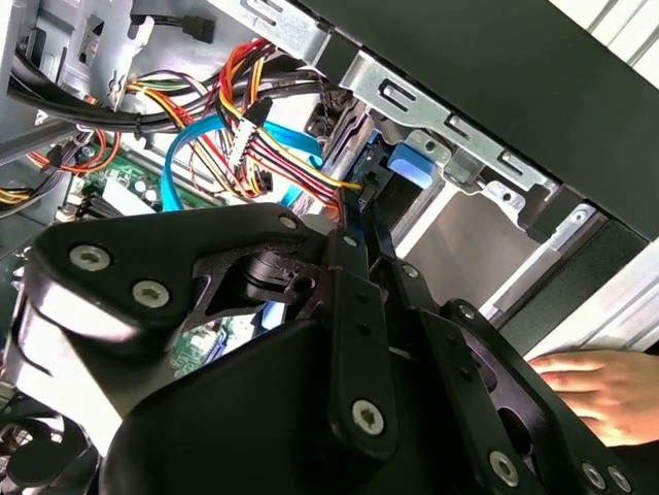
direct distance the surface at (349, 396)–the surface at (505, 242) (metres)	0.16
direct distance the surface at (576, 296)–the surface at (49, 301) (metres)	0.16
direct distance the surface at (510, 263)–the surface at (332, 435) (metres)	0.14
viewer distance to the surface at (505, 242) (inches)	8
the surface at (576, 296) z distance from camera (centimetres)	15
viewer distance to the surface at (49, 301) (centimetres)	7
